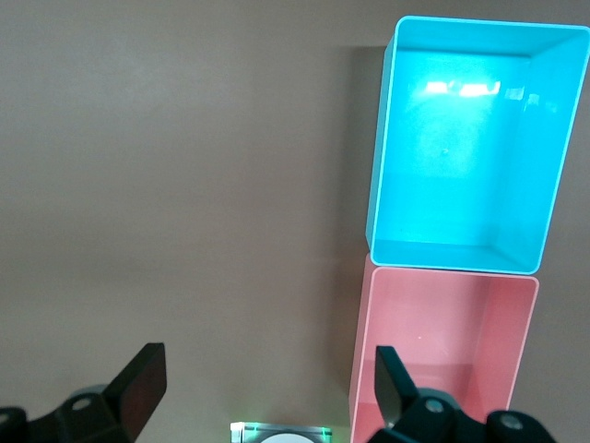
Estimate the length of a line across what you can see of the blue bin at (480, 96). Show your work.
Physical span ≈ 32.5 cm
Opposite edges: (464, 268), (490, 21)
Span in the image = √((490 − 464)² + (268 − 21)²) = 248 px
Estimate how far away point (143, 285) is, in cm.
62.4
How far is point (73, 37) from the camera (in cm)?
53.2
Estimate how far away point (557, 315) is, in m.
0.623
